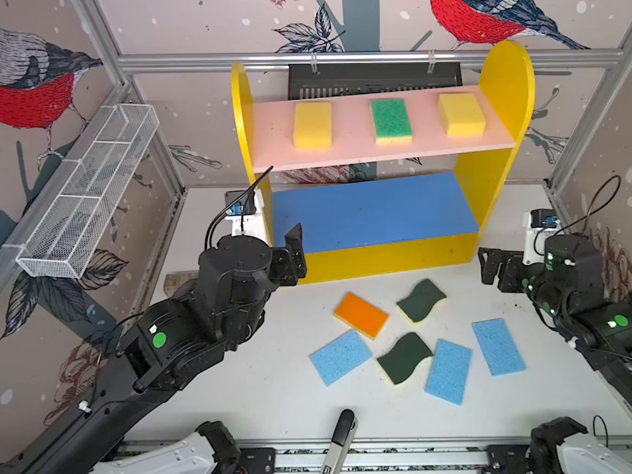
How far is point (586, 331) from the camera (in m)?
0.504
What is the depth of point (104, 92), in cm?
93.7
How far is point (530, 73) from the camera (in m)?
0.682
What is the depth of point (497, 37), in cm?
93.4
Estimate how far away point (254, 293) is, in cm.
42.4
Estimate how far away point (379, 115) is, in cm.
76.5
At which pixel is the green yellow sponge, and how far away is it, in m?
(391, 117), 0.756 m
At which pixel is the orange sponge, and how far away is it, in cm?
(360, 316), 94.8 cm
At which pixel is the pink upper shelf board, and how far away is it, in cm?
(353, 143), 73.9 cm
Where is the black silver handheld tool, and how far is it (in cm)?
(347, 426), 74.7 cm
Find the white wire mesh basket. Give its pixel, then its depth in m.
(71, 222), 0.741 m
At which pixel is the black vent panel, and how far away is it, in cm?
(304, 80), 94.8 cm
